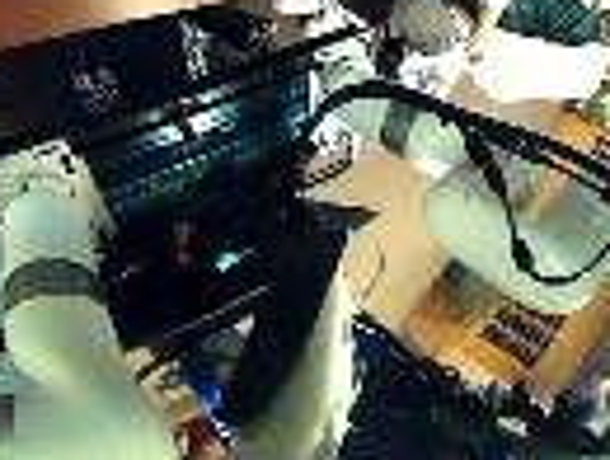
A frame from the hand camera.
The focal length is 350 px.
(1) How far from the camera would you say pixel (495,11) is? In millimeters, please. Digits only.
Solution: 871
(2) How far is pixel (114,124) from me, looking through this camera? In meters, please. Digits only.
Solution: 0.357
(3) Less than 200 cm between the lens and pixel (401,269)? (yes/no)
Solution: no
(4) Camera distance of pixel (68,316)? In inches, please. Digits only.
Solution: 10.3
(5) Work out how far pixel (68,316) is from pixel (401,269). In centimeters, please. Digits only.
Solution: 338.7
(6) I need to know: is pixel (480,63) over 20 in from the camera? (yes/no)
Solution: yes
